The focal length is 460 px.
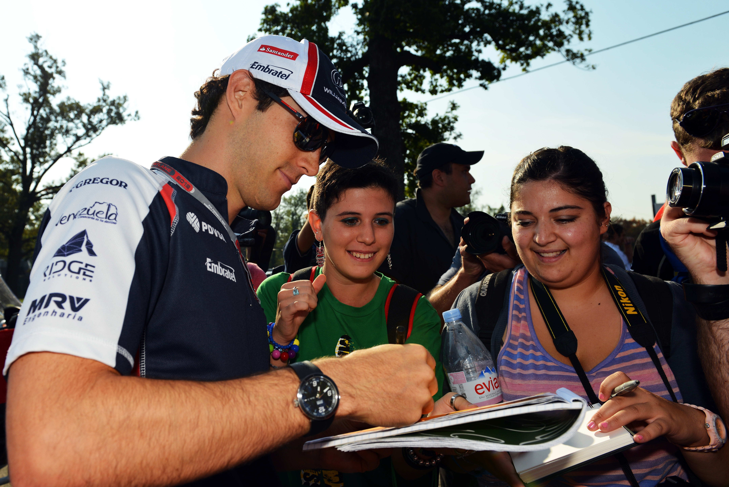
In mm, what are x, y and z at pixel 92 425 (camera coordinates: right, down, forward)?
(-487, 326, 825)

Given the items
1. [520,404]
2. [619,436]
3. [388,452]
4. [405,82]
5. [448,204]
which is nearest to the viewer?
[520,404]

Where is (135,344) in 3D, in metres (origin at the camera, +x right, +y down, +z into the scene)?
(-0.50, 0.22, 1.01)

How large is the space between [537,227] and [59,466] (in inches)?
84.8

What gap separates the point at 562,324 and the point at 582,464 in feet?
3.09

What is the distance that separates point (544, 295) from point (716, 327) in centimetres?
70

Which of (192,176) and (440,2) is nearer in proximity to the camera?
(192,176)

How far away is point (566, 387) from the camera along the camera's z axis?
2.07m

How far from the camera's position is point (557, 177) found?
237 cm

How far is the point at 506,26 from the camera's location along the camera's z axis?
13664 millimetres

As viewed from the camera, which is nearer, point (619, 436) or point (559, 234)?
point (619, 436)

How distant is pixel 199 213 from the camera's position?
134 centimetres

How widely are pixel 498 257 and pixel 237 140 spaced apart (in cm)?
189

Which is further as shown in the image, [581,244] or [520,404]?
[581,244]

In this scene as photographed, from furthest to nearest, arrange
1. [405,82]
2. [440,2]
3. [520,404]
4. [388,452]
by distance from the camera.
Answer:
[405,82] → [440,2] → [388,452] → [520,404]

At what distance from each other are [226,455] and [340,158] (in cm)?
149

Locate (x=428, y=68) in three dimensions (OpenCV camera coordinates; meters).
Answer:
(2.07, -5.70, 14.96)

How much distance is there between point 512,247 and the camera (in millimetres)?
2904

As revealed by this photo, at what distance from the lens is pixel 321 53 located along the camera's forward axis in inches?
71.6

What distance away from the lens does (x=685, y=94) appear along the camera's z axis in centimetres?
253

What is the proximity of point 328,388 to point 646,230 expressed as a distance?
139 inches

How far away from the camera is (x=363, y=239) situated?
2.54 metres

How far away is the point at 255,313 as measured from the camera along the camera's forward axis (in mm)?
1450
